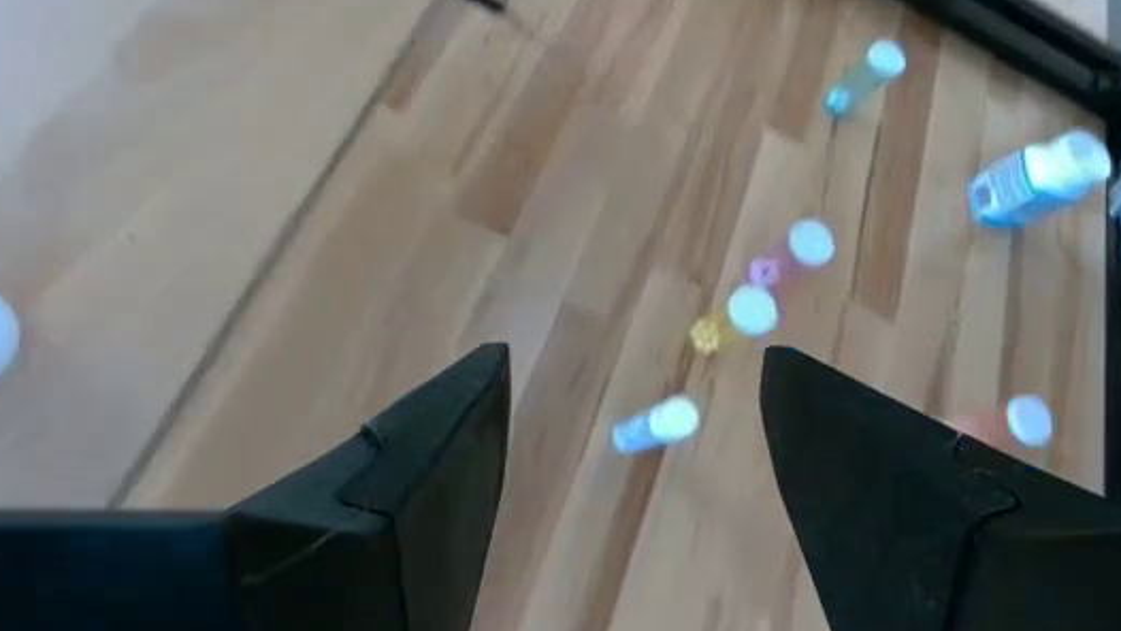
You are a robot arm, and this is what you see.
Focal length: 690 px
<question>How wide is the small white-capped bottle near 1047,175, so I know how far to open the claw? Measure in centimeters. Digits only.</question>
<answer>5.0</answer>
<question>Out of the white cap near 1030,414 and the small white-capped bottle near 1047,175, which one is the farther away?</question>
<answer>small white-capped bottle</answer>
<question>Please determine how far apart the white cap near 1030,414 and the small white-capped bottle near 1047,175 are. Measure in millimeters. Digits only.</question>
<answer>182</answer>
